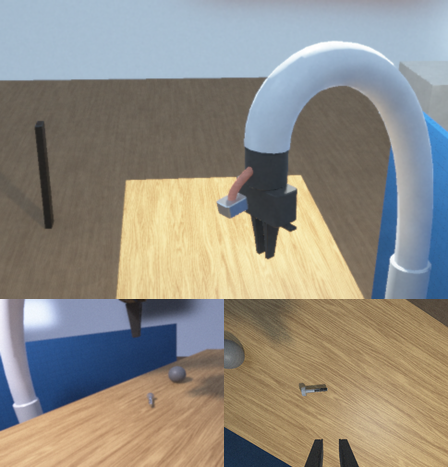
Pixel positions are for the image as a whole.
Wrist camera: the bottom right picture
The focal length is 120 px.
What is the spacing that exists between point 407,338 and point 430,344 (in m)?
0.053

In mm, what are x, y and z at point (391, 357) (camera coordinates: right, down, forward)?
(130, -60, 311)

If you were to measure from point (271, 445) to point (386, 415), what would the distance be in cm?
33.2

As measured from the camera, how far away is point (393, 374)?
0.316 metres

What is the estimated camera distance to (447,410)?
0.328 meters

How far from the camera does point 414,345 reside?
1.014 feet

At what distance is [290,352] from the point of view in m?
0.304

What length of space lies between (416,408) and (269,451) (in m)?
0.417

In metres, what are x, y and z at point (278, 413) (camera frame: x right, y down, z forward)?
(-0.157, 0.084, 0.321)

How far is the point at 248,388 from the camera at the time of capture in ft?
1.022

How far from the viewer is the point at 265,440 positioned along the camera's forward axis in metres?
0.329

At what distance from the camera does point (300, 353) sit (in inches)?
12.01

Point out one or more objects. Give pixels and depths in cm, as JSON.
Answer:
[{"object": "bolt", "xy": [306, 390], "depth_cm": 29.9}, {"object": "ball", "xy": [226, 353], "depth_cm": 24.3}]

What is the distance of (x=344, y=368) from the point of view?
31.1cm

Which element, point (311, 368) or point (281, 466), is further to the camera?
point (281, 466)

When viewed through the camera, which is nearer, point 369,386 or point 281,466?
point 369,386

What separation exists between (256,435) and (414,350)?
0.470 m
